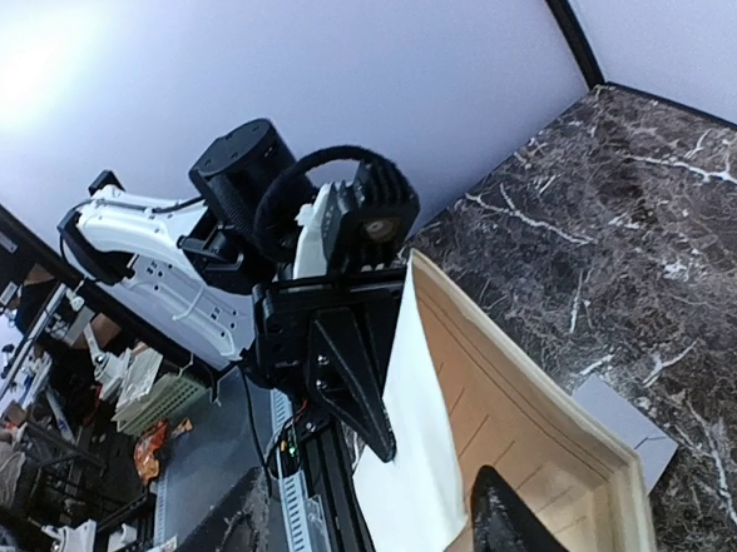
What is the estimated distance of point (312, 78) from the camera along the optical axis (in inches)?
24.64

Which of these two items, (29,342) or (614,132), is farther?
(29,342)

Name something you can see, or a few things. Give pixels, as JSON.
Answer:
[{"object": "sheet", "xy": [418, 470]}]

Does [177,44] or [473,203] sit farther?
[473,203]

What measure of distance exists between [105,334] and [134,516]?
70.5 cm

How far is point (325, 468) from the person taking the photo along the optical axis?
545 millimetres

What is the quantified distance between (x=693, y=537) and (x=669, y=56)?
0.636 metres

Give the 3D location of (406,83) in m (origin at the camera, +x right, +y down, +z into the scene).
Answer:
(0.064, -0.320, 0.664)

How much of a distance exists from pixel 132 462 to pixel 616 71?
331.1 cm

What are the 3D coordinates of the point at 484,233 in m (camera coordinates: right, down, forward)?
(0.178, -0.065, 0.643)

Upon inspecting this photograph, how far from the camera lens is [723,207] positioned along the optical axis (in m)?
0.386

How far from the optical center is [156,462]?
0.783 m

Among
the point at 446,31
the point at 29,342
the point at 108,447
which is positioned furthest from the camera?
the point at 108,447

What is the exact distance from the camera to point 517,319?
507 millimetres

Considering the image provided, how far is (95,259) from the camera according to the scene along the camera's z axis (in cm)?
43.5

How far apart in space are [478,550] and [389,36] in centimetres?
69.7

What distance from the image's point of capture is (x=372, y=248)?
0.214m

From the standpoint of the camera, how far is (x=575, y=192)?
0.567 meters
